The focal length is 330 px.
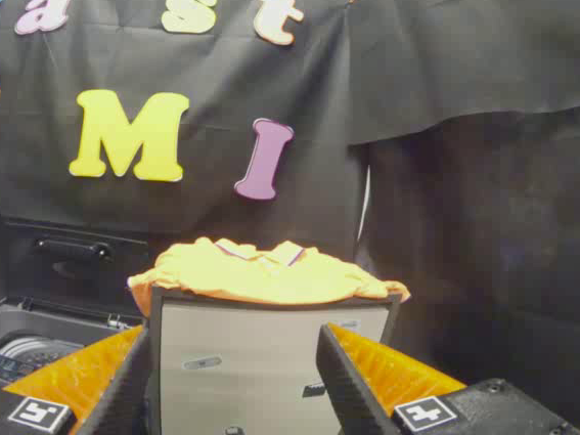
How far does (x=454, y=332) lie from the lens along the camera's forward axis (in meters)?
0.71

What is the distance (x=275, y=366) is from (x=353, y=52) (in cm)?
116.3

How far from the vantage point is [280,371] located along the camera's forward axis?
19.20 inches

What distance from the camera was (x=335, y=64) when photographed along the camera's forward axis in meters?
1.09

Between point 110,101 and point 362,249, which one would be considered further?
point 362,249

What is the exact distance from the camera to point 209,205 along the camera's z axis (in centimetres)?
103.0

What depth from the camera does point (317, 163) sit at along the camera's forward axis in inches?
43.37

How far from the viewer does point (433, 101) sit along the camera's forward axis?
72.4cm

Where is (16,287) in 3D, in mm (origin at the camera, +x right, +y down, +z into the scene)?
(-639, 206, 568)

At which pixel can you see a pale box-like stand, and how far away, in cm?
[240, 402], 48.8 cm

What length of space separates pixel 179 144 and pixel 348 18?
896 mm

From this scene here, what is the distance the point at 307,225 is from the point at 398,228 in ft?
1.04

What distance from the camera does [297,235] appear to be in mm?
1129

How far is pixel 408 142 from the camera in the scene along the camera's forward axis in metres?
0.91

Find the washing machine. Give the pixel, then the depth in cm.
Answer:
(26, 346), 53.4 cm

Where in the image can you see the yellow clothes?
[263,274]

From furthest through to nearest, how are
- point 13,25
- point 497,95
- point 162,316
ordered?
point 13,25, point 497,95, point 162,316

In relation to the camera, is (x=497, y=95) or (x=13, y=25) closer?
(x=497, y=95)

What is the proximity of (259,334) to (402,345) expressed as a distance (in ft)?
2.02

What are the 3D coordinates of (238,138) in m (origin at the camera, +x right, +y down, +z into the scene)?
(-0.159, -0.288, 1.015)
